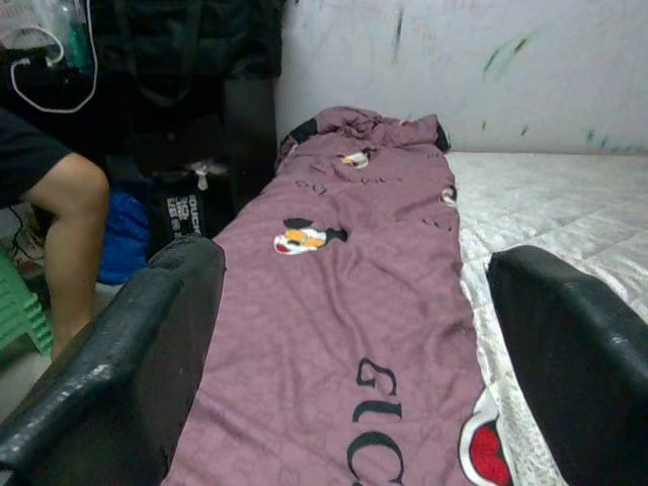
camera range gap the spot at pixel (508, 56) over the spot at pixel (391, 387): 838 millimetres
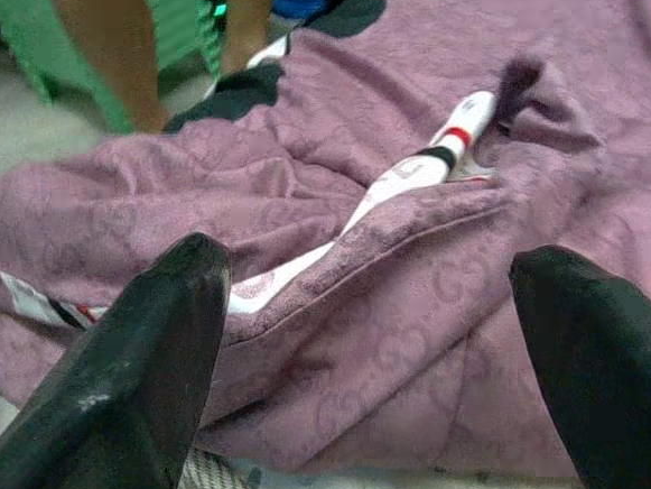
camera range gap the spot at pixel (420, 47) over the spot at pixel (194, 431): 241 millimetres
